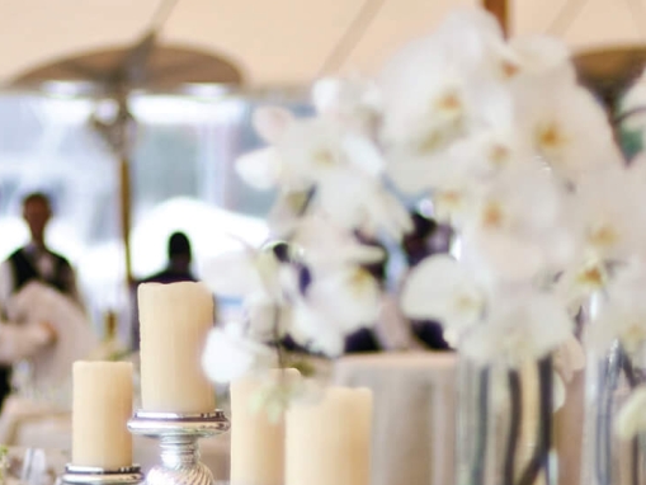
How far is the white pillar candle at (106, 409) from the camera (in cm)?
420.1
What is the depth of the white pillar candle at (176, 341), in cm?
397.5
